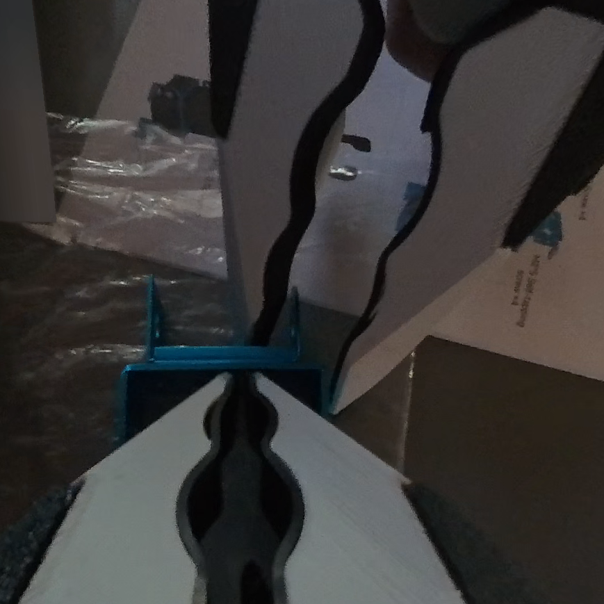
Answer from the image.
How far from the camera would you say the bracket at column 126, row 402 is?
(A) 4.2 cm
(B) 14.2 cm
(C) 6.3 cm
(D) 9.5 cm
B
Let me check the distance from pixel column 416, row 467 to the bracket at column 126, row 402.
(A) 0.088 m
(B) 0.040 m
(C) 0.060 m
A
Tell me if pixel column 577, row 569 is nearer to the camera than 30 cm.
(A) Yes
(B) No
A
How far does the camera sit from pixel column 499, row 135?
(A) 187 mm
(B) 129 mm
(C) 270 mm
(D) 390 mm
B
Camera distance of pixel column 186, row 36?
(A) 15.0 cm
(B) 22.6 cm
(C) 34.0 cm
B
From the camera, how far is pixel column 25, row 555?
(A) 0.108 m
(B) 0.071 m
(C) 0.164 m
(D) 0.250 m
B
